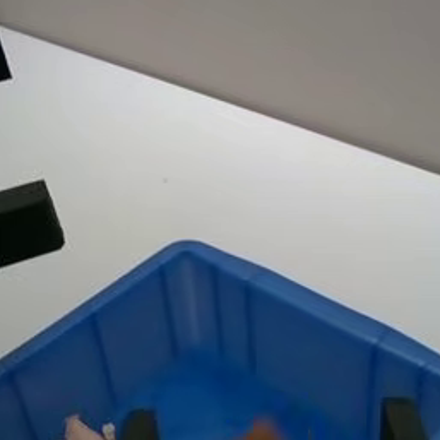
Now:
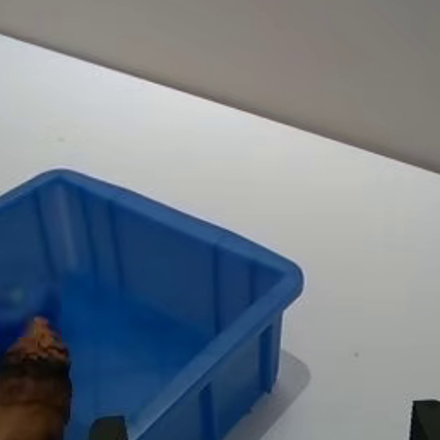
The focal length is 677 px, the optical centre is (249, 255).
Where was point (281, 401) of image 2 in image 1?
out of view
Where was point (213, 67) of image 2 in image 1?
[334, 101]
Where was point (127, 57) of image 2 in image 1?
[238, 88]
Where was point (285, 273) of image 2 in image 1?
out of view
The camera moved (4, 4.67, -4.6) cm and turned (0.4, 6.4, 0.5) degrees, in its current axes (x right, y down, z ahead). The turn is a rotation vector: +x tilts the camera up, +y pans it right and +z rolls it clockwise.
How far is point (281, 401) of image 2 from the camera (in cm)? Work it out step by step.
Same point in image 1: out of view, so can't triangulate
Estimated depth ≈ 35.6 cm
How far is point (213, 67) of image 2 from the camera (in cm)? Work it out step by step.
Same point in image 1: (334, 101)
Lens distortion: small
With the camera's turn undone = (334, 101) rotated by (-0.4, -6.4, -0.5) degrees = (257, 107)
Parallax in x = 257 - 213 = 44 px
Pixels from centre = 257 - 249 = 8 px
Depth = (focal length × move right - pixels from centre × move ahead) / parallax = (677 × 4 - 8 × (-4.6)) / 44 = (2708 - (-36.8)) / 44 = 2744.8 / 44 = 62.4 cm
